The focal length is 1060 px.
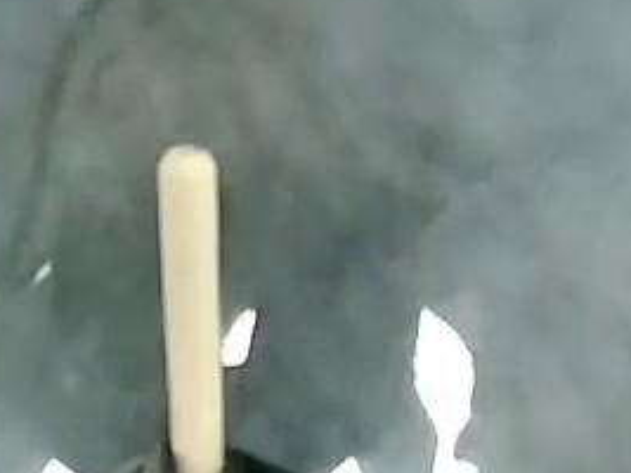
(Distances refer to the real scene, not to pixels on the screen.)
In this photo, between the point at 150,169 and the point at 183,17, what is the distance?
1.5 centimetres

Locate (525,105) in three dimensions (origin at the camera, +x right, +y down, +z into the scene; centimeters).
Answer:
(2.1, -1.3, 10.7)

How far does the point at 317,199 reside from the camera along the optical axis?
110 millimetres

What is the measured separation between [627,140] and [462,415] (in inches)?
1.36

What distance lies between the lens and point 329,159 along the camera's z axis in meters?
0.108

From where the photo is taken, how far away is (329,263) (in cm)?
11.2

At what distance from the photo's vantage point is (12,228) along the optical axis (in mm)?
109

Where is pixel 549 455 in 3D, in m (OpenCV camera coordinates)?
(0.027, 0.025, 0.121)

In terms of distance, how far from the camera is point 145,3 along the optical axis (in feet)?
0.336

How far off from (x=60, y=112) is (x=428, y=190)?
3.8 cm

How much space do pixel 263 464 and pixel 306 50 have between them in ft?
0.148

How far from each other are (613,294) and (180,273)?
0.046 metres

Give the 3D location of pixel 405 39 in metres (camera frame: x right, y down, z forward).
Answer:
(0.009, -0.019, 0.104)

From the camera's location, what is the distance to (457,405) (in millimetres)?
119

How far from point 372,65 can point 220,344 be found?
0.034 metres

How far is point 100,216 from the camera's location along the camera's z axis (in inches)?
4.31

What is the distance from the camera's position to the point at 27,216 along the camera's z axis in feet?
0.358

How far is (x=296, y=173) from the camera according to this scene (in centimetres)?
10.9
